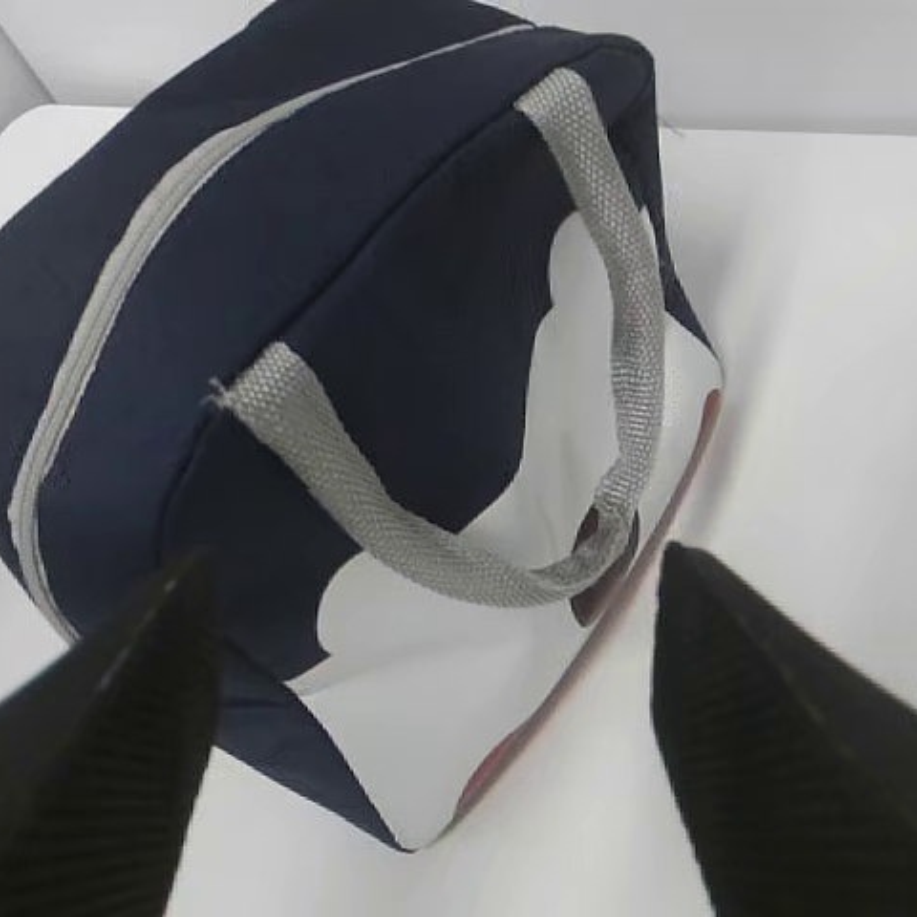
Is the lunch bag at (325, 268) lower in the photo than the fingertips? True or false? false
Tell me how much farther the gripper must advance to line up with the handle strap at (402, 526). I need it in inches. ~4.3 inches
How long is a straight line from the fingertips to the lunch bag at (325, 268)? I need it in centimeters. ~11.5 centimeters
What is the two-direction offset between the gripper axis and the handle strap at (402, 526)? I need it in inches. left: 0.2 inches; down: 2.0 inches
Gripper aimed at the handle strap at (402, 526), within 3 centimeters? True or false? false
